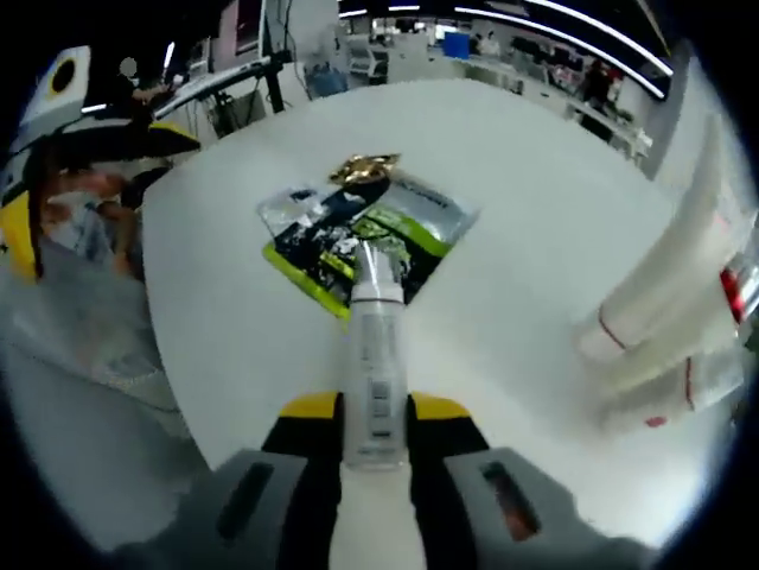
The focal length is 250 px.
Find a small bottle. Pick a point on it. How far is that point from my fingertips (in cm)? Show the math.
Where the fingertips would meet: pixel (397, 385), depth ≈ 12.8 cm
Small bottle: pixel (375, 392), depth ≈ 9.7 cm
Forward = object depth - fingertip depth = 9.7 - 12.8 = -3.1 cm
Right of the fingertips ≈ -1.2 cm
Down from the fingertips ≈ -1.0 cm
Distance = √(forward² + right² + down²) = √((-3.1)² + (-1.2)² + (-1.0)²) = 3.5 cm
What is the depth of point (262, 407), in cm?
11.9
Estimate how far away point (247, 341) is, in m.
0.141
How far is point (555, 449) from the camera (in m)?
0.097
